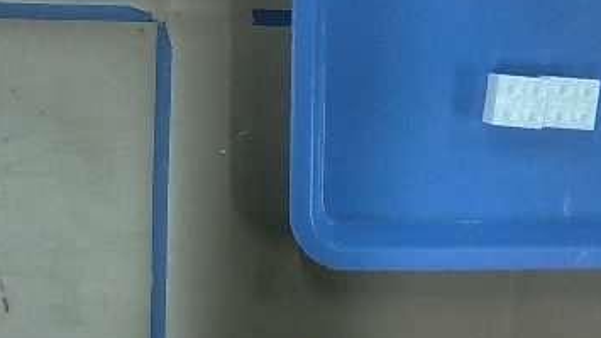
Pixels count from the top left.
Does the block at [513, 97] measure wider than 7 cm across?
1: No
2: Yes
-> 1
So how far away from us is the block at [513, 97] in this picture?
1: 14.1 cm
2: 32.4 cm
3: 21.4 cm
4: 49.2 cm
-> 4
